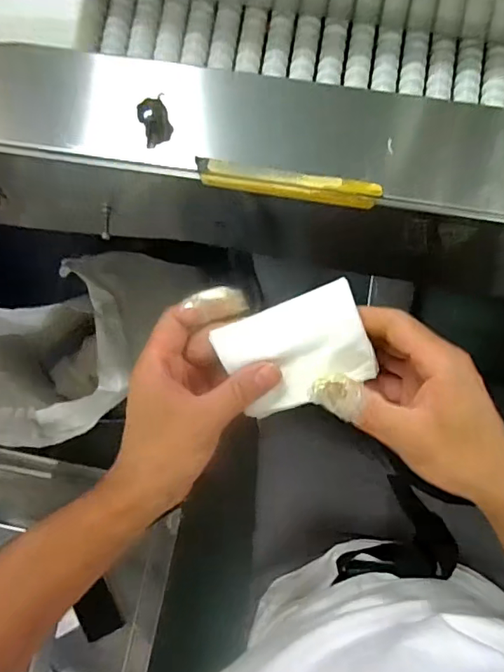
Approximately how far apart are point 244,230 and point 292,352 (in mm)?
610

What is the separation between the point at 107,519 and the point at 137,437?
0.06 meters

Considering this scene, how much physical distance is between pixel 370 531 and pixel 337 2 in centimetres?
58.7

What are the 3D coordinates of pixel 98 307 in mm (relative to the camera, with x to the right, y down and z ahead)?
(-217, -36, 719)

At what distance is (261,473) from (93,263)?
0.39 meters

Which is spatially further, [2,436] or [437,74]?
[2,436]

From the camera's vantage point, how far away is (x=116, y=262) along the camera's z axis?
77.4 centimetres

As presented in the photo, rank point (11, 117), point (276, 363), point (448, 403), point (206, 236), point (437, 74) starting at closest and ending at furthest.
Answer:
point (448, 403), point (276, 363), point (437, 74), point (11, 117), point (206, 236)

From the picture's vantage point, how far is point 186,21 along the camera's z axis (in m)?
0.53

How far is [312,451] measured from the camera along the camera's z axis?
0.65m

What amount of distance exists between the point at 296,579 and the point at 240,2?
0.62 metres

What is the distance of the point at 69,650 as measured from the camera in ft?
2.90

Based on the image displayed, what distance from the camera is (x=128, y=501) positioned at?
322 mm

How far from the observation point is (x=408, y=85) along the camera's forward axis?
0.50m

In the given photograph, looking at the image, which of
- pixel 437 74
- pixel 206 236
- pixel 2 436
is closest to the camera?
pixel 437 74

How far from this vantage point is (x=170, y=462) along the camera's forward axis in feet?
1.07

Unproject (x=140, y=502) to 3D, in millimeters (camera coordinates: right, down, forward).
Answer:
(-75, 113, 323)

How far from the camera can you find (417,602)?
374 millimetres

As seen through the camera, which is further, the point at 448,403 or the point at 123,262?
the point at 123,262

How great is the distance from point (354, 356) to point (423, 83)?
12.73 inches

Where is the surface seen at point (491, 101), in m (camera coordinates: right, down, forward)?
(0.234, -0.224, 0.493)

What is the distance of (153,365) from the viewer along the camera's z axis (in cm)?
34.2

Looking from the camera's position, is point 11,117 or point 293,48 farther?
point 11,117
